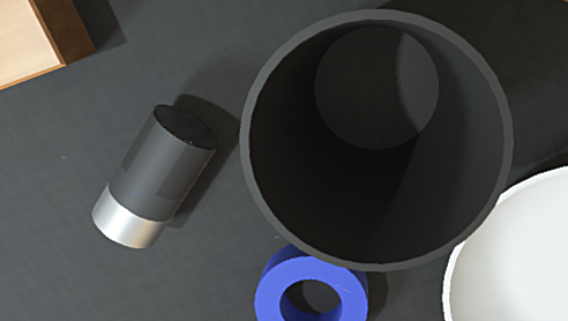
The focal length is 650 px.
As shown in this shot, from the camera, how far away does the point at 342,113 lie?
30.6 centimetres

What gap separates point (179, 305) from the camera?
0.357m

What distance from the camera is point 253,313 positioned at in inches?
13.87

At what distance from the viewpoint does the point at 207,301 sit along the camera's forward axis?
35.4cm

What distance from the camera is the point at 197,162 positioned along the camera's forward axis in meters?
0.300

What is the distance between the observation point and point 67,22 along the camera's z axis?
299mm

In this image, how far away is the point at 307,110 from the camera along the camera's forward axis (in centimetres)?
29.2

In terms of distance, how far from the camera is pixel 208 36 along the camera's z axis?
30.8cm

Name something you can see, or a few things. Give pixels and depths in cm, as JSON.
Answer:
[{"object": "block", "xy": [23, 31], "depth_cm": 28.2}, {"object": "battery", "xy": [154, 177], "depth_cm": 29.8}, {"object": "cup", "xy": [376, 140], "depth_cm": 30.8}]
